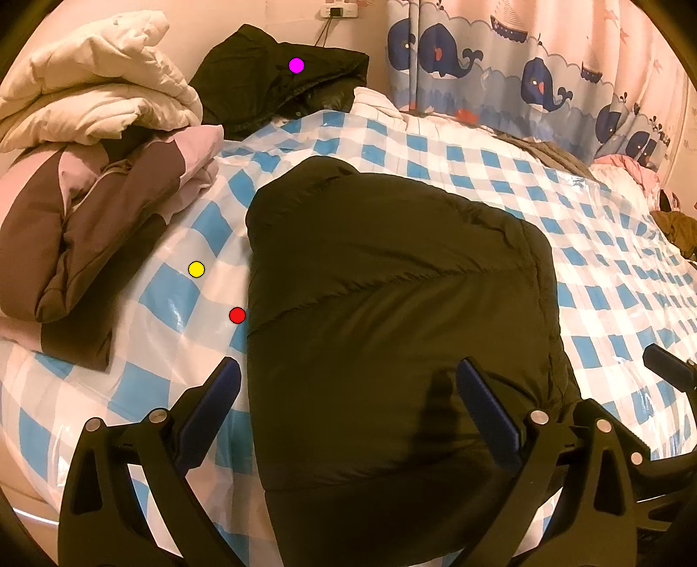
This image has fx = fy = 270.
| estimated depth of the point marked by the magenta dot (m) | 0.580 |
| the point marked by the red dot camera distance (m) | 0.284 |
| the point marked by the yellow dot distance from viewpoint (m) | 0.292 |
